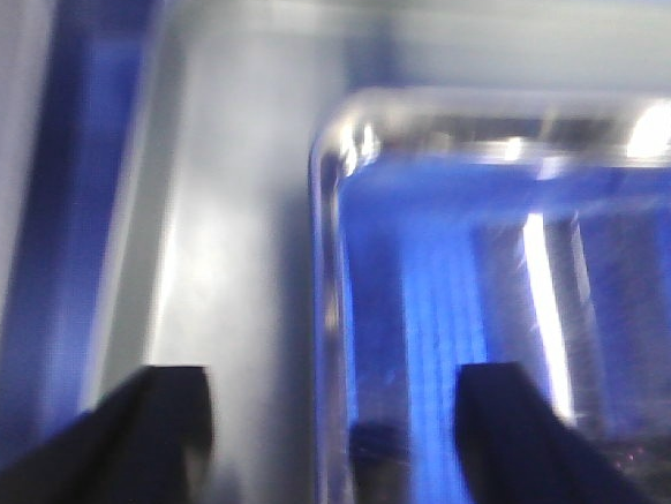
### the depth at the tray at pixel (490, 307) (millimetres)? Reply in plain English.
The range from the camera to the tray at pixel (490, 307) is 227 mm.

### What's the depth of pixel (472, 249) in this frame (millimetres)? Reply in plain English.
Pixel (472, 249) lies at roughly 231 mm from the camera.

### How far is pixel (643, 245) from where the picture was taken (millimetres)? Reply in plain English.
The z-distance from the camera to pixel (643, 245) is 238 mm.

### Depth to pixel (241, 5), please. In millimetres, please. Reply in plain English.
The distance from the camera to pixel (241, 5) comes out to 214 mm.

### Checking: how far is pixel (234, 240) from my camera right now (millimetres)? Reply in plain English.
Relative to the camera, pixel (234, 240) sits at a depth of 205 mm.

